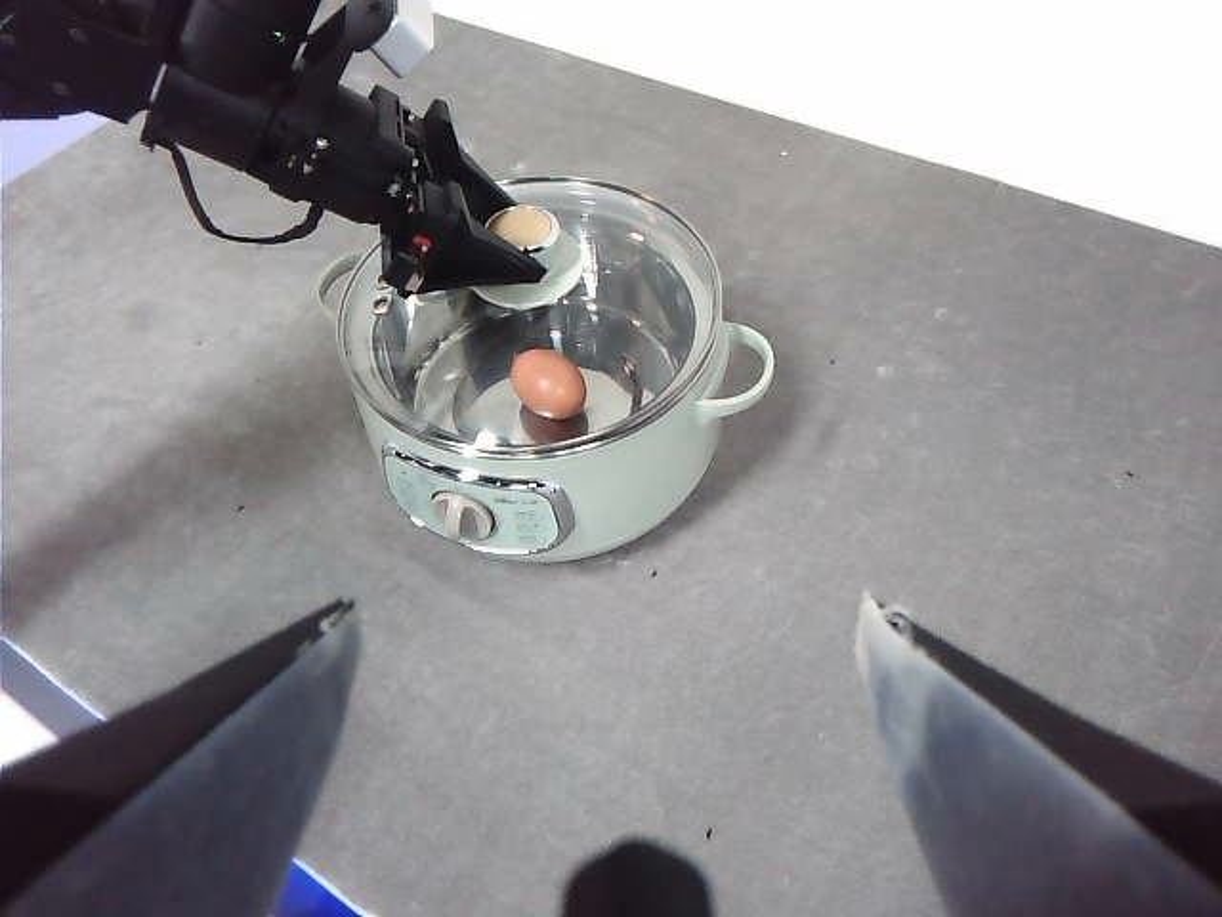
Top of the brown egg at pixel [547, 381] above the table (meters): 0.091
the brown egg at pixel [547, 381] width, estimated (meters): 0.048
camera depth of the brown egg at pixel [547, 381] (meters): 0.562
